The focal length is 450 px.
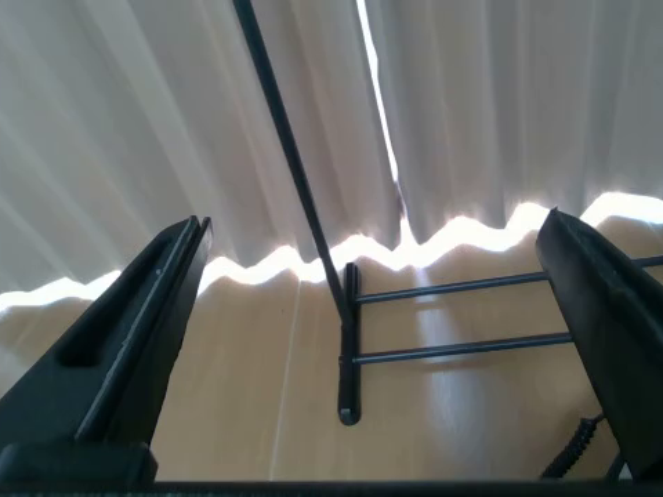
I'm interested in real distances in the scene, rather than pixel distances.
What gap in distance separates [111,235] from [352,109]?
28.11 inches

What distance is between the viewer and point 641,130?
35.38 inches

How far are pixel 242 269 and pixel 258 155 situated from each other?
0.321 meters

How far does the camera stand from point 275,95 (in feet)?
2.192

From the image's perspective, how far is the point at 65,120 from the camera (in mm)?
958

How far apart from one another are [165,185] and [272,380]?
1.679ft

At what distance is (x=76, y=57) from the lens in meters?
0.867

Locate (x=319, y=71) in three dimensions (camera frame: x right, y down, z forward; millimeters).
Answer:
(-22, -342, 867)

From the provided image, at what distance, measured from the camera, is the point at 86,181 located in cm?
106.5

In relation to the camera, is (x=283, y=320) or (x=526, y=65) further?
(x=283, y=320)

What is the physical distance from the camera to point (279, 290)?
1107 mm

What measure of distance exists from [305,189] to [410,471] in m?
0.513

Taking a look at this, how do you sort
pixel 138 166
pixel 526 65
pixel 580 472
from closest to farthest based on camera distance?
pixel 580 472 → pixel 526 65 → pixel 138 166

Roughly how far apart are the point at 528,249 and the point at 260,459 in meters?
0.735

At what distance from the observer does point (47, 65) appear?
880mm

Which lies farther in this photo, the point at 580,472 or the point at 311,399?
the point at 311,399

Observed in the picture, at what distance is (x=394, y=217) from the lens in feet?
3.508

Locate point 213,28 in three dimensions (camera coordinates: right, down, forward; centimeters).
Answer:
(-21.2, -39.7, 81.0)

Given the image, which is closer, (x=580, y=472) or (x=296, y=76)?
(x=580, y=472)

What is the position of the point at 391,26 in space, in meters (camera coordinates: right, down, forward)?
(0.107, -0.390, 0.787)

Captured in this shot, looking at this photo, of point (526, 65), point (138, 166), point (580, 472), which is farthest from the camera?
point (138, 166)

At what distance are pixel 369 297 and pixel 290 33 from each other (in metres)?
0.578

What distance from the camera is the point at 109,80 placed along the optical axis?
35.38 inches
